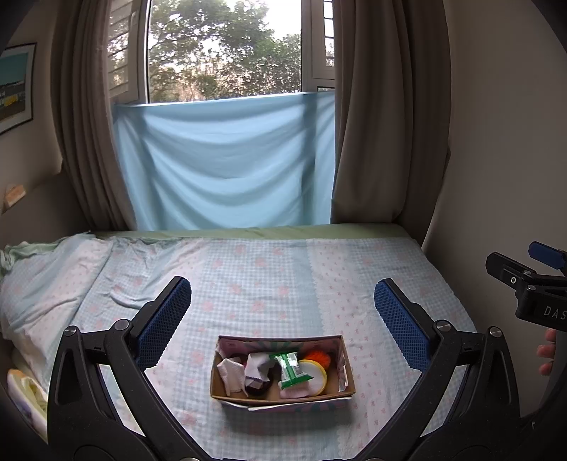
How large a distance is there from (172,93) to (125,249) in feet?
2.79

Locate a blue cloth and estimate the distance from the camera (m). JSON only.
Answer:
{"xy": [223, 170], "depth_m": 1.125}

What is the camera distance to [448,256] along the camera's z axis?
85.4cm

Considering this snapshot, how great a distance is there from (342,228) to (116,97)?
147.9 centimetres

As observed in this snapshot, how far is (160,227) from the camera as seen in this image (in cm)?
128.8

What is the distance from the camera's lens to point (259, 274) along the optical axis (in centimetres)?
80.1

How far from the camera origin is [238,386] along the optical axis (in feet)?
1.37

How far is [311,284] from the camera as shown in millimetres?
756

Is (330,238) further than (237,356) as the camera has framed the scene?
Yes

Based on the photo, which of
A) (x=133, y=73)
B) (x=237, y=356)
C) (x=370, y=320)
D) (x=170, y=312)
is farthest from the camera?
(x=133, y=73)

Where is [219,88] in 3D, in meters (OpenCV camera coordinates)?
(-0.326, -0.658, 0.943)

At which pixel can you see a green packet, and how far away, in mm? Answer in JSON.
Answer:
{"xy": [291, 369], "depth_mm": 417}

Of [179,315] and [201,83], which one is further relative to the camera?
[201,83]

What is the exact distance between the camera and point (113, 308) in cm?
59.6

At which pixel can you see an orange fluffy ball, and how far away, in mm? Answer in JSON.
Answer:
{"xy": [318, 358], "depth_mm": 461}

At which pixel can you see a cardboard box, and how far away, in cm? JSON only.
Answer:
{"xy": [282, 392], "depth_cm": 39.6}

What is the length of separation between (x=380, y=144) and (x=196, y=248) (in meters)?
0.93

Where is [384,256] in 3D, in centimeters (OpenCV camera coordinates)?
(42.8, 16.5, 85.3)

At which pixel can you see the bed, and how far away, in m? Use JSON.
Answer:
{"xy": [283, 269], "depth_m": 0.822}

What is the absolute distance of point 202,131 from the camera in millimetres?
1013

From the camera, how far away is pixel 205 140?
40.83 inches

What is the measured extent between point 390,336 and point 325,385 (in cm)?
26.9
